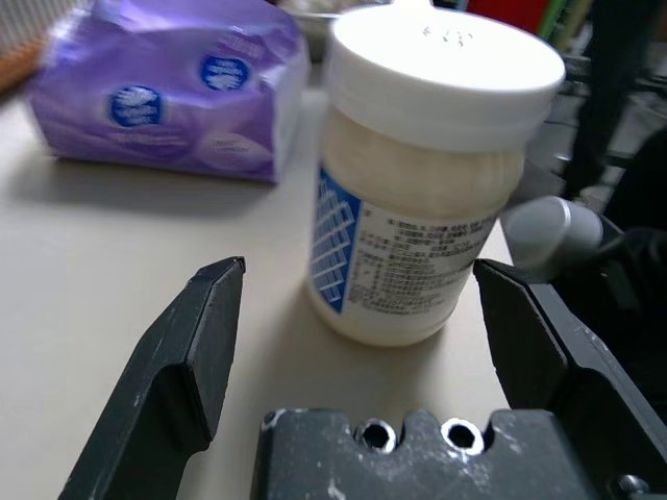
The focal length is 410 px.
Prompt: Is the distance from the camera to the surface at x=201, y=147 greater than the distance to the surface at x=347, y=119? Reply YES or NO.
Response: YES

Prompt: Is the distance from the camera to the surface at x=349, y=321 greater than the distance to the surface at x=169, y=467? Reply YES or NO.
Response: YES

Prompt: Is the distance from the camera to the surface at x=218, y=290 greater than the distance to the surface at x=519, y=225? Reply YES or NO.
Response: NO

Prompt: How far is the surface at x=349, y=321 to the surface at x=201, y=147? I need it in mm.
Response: 117 mm

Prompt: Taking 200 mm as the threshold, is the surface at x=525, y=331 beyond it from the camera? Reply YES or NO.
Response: NO

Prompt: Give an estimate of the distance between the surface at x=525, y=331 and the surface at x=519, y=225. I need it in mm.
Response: 357 mm

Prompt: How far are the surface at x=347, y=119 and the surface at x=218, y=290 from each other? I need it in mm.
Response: 52 mm

